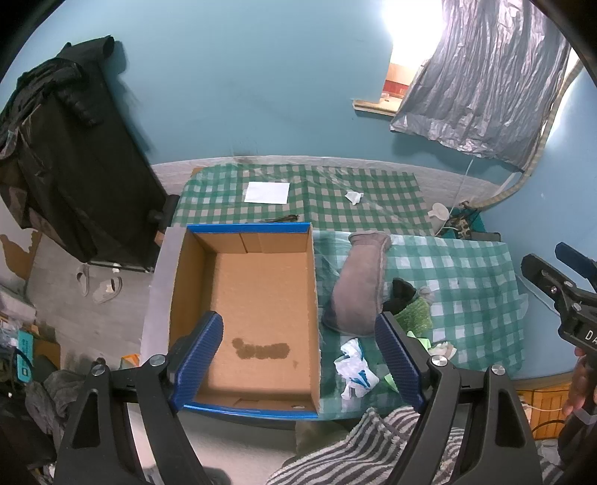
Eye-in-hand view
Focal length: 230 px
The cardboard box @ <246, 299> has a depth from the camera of 0.437 meters.
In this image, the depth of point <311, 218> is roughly 0.906 meters.
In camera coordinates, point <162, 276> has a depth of 0.448 meters.
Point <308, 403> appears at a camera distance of 0.321 meters.
